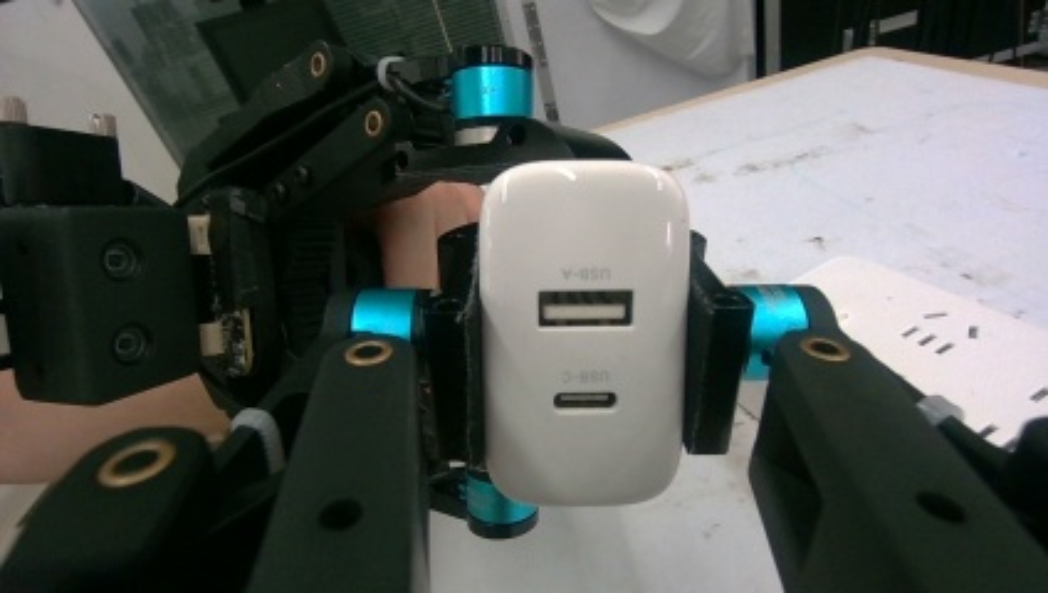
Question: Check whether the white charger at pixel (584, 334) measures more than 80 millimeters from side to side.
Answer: no

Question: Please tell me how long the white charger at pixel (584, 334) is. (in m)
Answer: 0.057 meters

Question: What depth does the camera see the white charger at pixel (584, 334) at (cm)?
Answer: 8.5 centimeters

